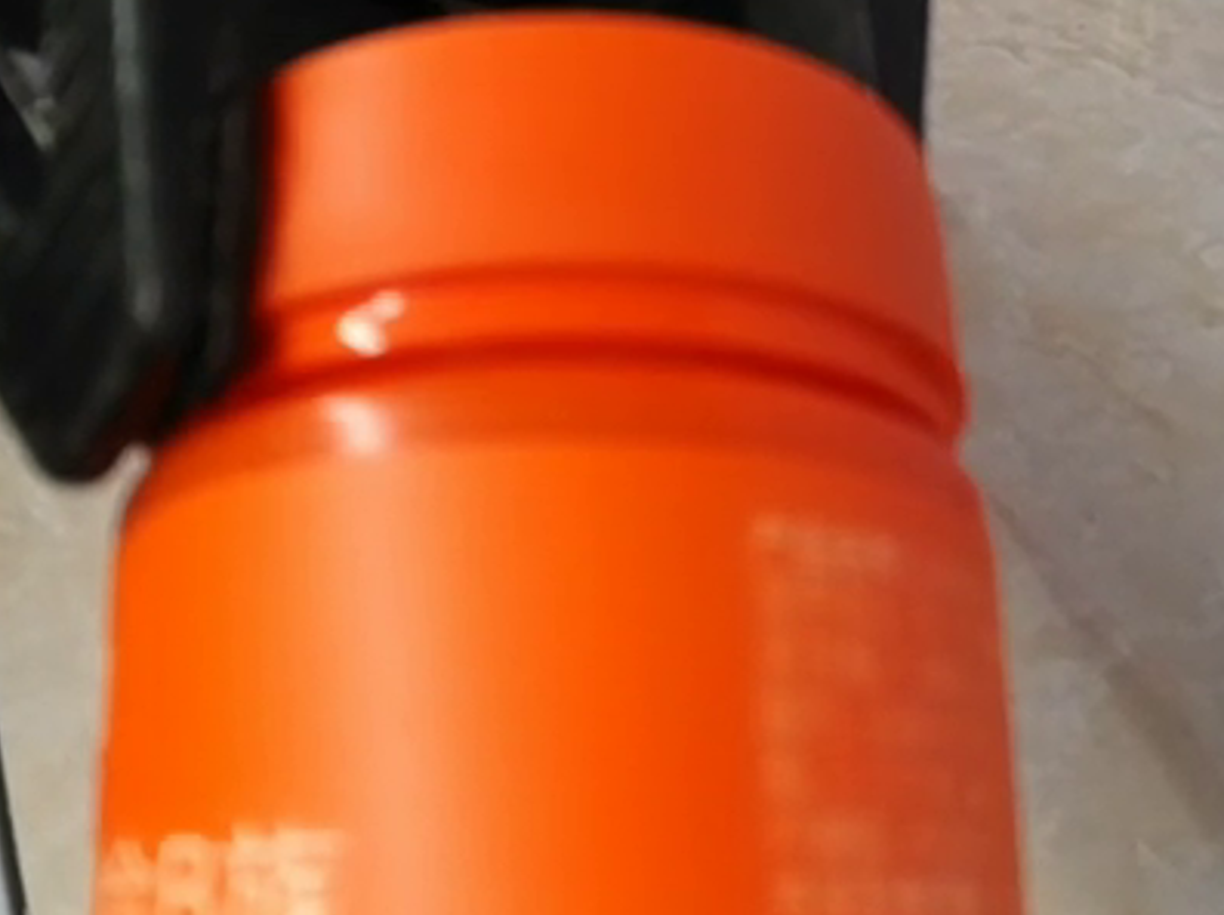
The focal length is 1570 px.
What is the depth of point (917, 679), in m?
0.07
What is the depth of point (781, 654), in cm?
6.5
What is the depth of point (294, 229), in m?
0.08
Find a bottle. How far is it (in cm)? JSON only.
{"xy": [556, 700], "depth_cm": 6.2}
